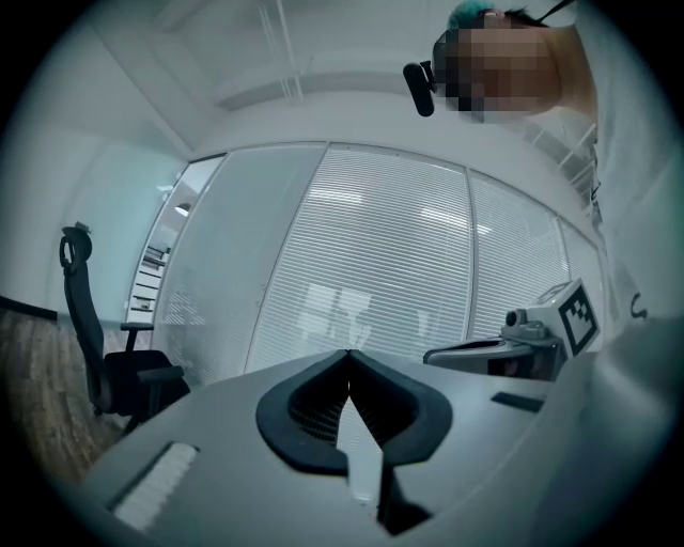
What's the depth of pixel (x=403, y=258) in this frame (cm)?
83.3 centimeters
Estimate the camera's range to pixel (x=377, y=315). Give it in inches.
30.3 inches
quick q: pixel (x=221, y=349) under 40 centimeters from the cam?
No
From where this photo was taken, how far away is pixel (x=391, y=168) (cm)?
101.0 centimeters
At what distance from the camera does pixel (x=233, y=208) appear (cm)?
107.0 centimeters
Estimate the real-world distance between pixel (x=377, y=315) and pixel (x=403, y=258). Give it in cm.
33.5 centimeters
